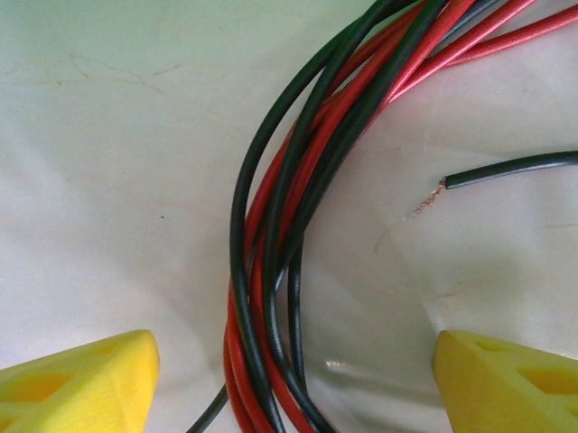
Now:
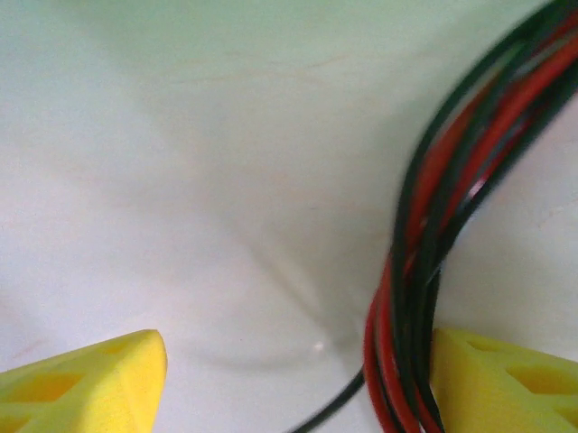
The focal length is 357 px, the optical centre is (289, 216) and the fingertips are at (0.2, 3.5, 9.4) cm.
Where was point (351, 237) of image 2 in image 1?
[204, 248]
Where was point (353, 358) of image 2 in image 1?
[220, 372]
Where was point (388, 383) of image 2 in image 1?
[240, 389]
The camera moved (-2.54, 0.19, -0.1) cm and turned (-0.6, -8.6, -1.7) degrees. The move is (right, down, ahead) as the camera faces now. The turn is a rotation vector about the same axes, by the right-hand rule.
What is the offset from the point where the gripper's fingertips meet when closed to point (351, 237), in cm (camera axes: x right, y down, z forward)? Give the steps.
Match in image 1: (204, 248)
Lens distortion: small
With the camera's turn undone = (204, 248) rotated by (0.6, 8.6, 1.7) degrees = (258, 242)
Parallax in x = 258 - 351 = -93 px
Pixels from centre = 258 - 289 = -31 px
Depth = (focal length · move right - pixels from centre · move ahead) / parallax = (357 · (-2.54) - (-31) · (-0.1)) / (-93) = (-906.78 - 3.1) / (-93) = -909.88 / (-93) = 9.8 cm
Right of the camera = (x - centre x) · depth / focal length = (351 - 289) · 9.8 / 357 = 1.7 cm
Down from the camera = (y - centre y) · depth / focal length = (237 - 216) · 9.8 / 357 = 0.6 cm
Offset = (right, down, depth) - fingertips = (1.7, 0.6, 9.8) - (0.2, 3.5, 9.4) = (1.5, -2.9, 0.4) cm
Between the fingers? no
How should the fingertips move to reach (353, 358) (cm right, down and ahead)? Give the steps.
Match in image 1: (220, 372)
Lens distortion: small
With the camera's turn undone = (220, 372) rotated by (0.6, 8.6, 1.7) degrees = (270, 363)
Parallax in x = 270 - 353 = -83 px
Pixels from centre = 270 - 289 = -19 px
Depth = (focal length · move right - pixels from centre · move ahead) / parallax = (357 · (-2.54) - (-19) · (-0.1)) / (-83) = (-906.78 - 1.9) / (-83) = -908.68 / (-83) = 10.9 cm
Right of the camera = (x - centre x) · depth / focal length = (353 - 289) · 10.9 / 357 = 2.0 cm
Down from the camera = (y - centre y) · depth / focal length = (358 - 216) · 10.9 / 357 = 4.3 cm
Offset = (right, down, depth) - fingertips = (2.0, 4.3, 10.9) - (0.2, 3.5, 9.4) = (1.8, 0.8, 1.5) cm
Between the fingers? maybe
